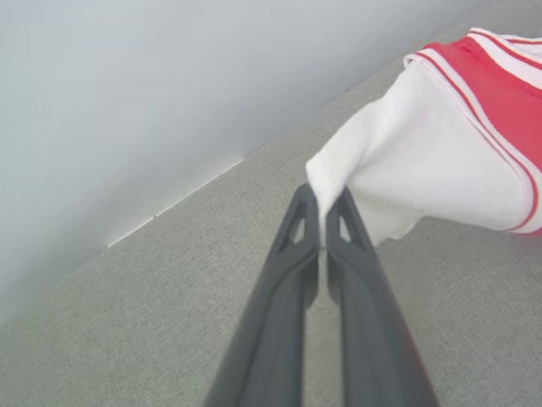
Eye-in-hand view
(1) Distance of point (163, 43) from the lens?
Solution: 44.9 cm
(2) Depth estimate for point (45, 50), please.
Solution: 40.6 cm
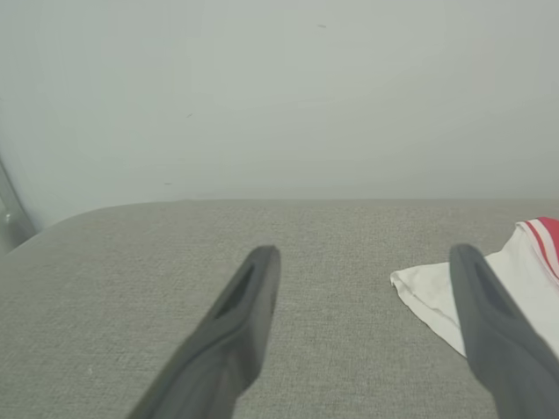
(3) Distance of point (47, 272) from the lens?
Solution: 41.7 cm
(4) Depth estimate for point (488, 248), please.
Solution: 33.5 cm
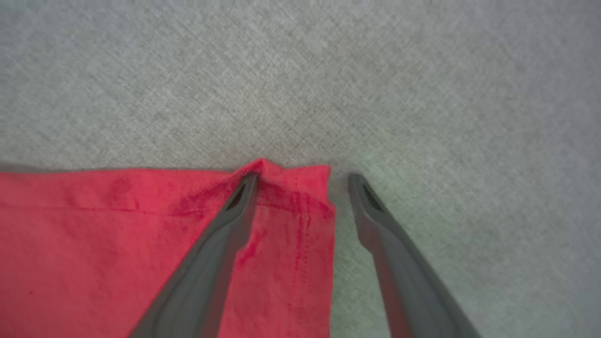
(5) Distance of point (496, 98) from the lens?
Solution: 10.4 cm
(6) Depth estimate for point (295, 268), please.
Solution: 10.6 cm
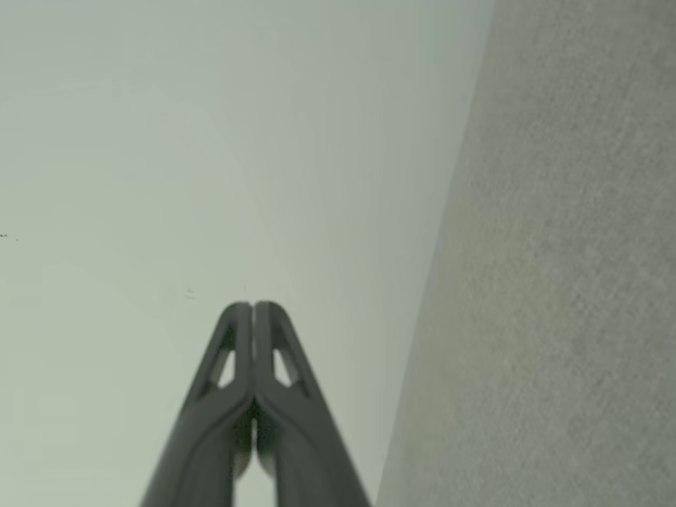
(7) Distance of point (463, 493) from the lens?
Solution: 33.7 cm
(8) Depth estimate for point (646, 440), please.
Solution: 19.4 cm
